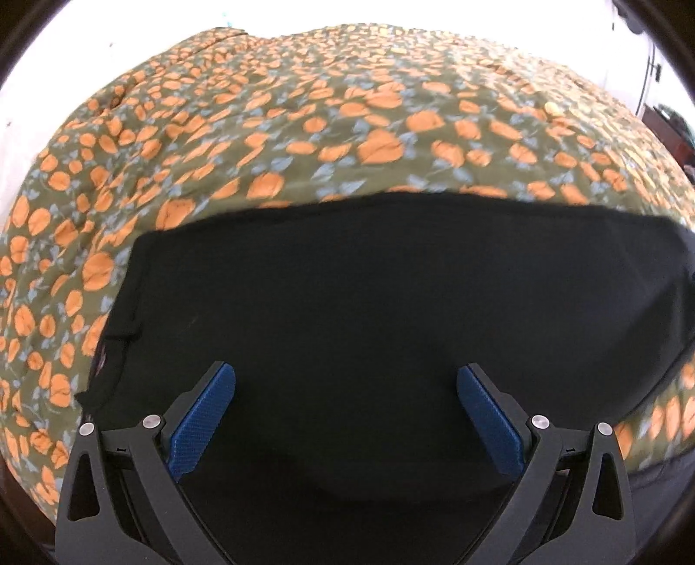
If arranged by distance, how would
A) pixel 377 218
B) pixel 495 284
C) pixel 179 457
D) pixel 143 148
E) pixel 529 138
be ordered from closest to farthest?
pixel 179 457
pixel 495 284
pixel 377 218
pixel 529 138
pixel 143 148

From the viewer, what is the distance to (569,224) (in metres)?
0.16

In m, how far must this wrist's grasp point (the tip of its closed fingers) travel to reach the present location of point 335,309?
0.03

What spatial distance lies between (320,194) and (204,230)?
0.11 m

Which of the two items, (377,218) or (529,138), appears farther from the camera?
(529,138)

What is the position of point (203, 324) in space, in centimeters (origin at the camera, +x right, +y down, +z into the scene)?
(-8.7, 2.3, 14.9)

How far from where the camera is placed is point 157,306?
0.540 feet

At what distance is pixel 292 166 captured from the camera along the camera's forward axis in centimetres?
24.2

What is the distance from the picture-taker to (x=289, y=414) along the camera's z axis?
4.58 inches

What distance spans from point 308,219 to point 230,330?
101 mm

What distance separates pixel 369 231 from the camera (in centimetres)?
18.2

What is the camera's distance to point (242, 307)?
0.508ft

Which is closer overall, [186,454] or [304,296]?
[186,454]

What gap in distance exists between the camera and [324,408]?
4.57 inches

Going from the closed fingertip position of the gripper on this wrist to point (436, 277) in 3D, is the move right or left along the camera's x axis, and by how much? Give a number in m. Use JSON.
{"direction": "right", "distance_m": 0.055}

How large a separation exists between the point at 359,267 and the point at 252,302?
0.229 ft

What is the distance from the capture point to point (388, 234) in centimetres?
17.8

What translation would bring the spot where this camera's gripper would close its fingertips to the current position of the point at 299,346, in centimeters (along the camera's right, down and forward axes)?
(-2.2, -0.5, 0.3)

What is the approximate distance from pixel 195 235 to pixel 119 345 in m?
0.12

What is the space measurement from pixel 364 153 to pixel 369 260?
0.441 ft

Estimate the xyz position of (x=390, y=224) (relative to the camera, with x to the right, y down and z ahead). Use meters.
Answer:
(0.033, -0.045, 0.184)

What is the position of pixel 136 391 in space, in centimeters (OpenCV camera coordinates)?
(-13.7, 6.9, 12.7)

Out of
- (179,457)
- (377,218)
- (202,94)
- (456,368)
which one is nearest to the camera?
(179,457)

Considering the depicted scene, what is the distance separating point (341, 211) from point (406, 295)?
88mm

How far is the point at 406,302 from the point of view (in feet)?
0.47

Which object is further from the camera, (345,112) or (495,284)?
(345,112)

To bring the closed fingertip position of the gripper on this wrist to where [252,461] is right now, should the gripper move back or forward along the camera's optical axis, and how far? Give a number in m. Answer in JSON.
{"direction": "back", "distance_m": 0.025}
